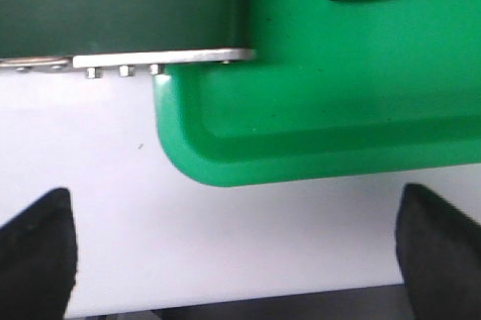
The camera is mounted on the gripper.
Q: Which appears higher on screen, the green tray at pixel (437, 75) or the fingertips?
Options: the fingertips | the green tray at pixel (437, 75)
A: the green tray at pixel (437, 75)
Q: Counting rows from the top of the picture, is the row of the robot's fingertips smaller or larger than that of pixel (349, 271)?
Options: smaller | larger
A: smaller
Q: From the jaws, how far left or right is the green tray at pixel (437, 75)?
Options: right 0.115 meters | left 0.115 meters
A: right 0.115 meters
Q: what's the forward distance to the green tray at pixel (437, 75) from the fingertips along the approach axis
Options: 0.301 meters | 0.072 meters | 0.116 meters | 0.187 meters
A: 0.187 meters
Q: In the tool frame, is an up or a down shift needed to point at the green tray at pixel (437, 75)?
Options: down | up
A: down
